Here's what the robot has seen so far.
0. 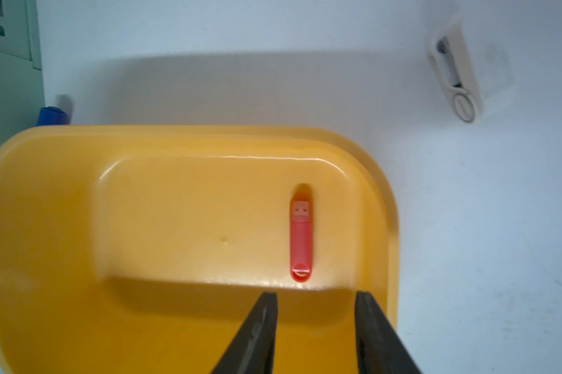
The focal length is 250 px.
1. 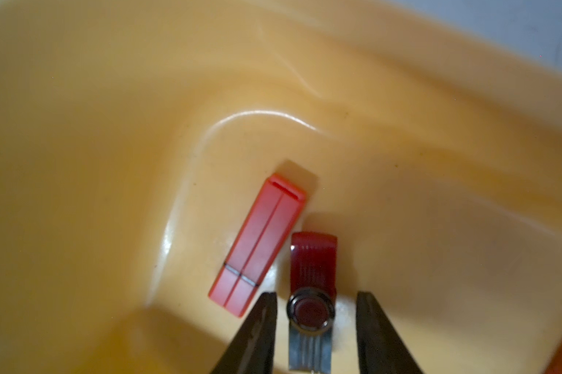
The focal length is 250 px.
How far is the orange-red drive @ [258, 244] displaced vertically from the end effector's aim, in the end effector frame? up 0.8 inches
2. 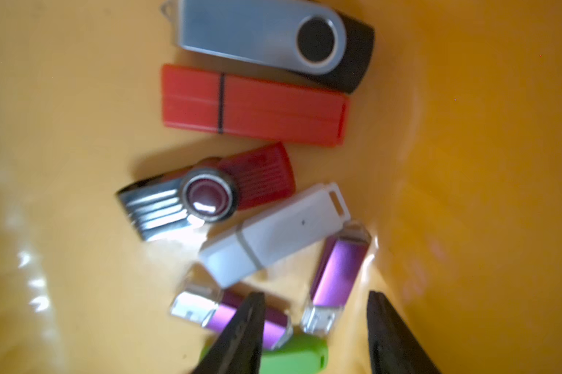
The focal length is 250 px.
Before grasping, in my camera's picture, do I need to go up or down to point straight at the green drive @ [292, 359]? down
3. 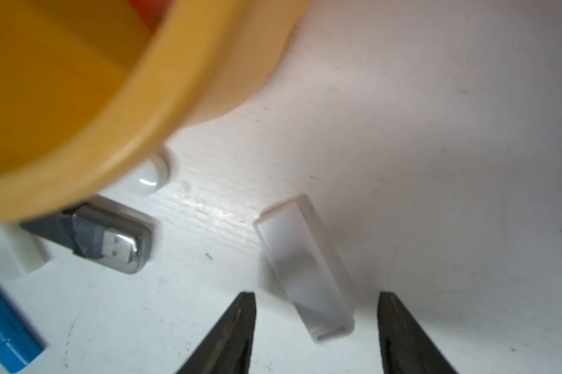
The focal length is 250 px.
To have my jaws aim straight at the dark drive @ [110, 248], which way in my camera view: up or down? up
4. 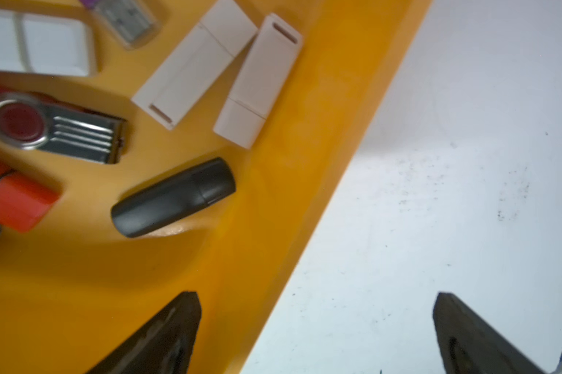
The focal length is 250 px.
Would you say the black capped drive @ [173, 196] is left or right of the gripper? left
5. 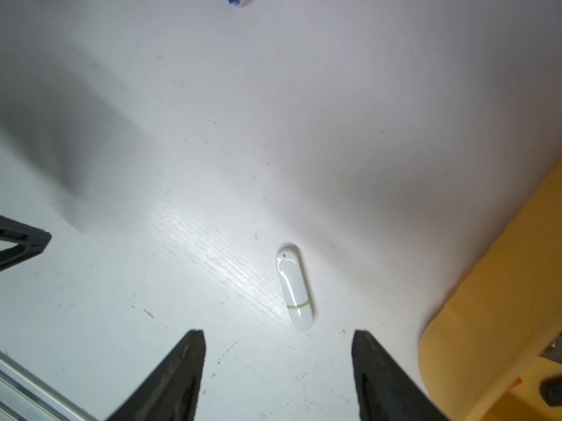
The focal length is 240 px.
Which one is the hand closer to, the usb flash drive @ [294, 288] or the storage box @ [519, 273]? the usb flash drive
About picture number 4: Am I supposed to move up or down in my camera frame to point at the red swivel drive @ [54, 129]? up
